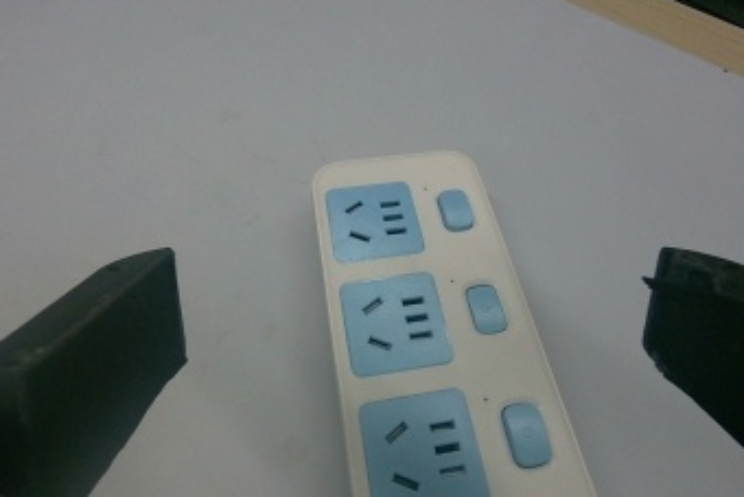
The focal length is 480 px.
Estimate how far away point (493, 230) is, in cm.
18.5
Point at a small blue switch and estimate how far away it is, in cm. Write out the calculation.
Location: (486, 311)
Endpoints: (478, 285), (494, 333)
Span in the image = √((494 - 478)² + (333 - 285)²) = 51 px
Physical span ≈ 1.8 cm
Depth = focal length × physical span / span in the image = 480 × 1.8 / 51 = 16.9 cm
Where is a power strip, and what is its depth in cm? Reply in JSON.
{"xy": [458, 432], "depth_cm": 14.5}
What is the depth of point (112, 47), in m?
0.278
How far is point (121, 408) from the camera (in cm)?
7.2
